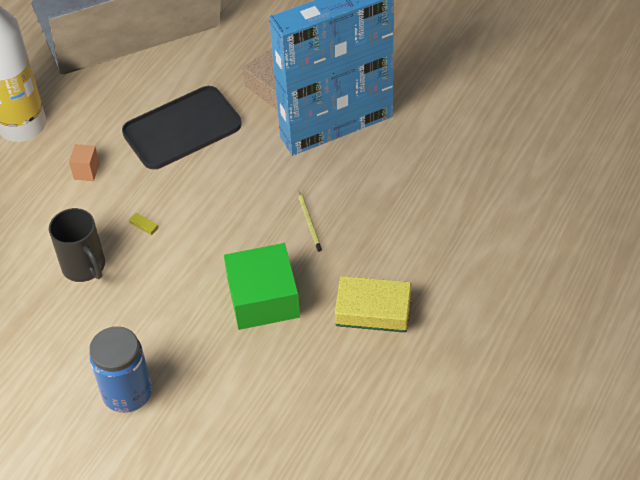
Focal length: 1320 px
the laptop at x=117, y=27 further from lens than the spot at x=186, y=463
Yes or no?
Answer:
yes
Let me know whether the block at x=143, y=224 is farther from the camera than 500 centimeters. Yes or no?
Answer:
no
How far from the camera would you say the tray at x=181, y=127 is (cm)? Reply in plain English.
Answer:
I'd estimate 237 centimeters.
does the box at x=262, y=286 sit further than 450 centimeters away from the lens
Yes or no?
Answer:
no
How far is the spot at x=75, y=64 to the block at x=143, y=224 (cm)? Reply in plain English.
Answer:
Around 40 centimeters.
